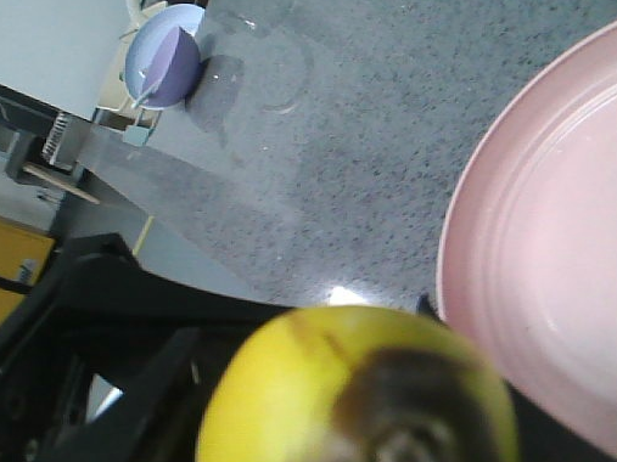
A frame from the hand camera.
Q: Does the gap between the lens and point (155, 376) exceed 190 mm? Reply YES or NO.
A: NO
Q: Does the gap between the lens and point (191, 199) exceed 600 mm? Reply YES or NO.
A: YES
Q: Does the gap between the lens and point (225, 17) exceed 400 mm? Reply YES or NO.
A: YES
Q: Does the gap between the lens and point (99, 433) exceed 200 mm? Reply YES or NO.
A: NO
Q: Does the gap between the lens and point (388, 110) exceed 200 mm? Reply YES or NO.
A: YES
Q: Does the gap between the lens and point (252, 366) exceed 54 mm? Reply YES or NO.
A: YES
